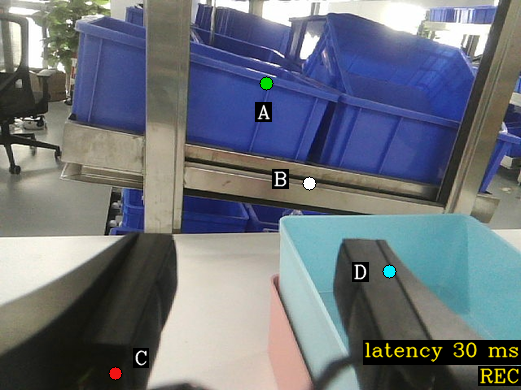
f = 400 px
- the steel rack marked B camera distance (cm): 78.3
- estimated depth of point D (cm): 9.7
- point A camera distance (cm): 72.4
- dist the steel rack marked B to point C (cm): 72.2
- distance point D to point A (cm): 65.5
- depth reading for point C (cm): 7.5
